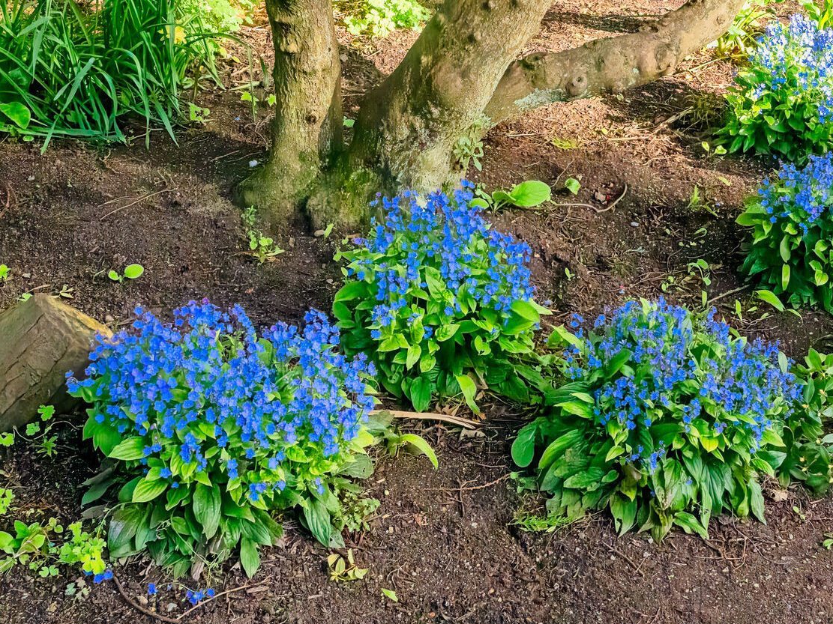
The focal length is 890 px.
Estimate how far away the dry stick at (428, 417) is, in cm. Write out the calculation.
Edges: (387, 411), (478, 424)
Real span ≈ 33.0 cm
Span in pixels = √((478 - 387)² + (424 - 411)²) = 92 px
Distance from the camera = focal length × real span / span in pixels = 890 × 33.0 / 92 = 319.2 cm
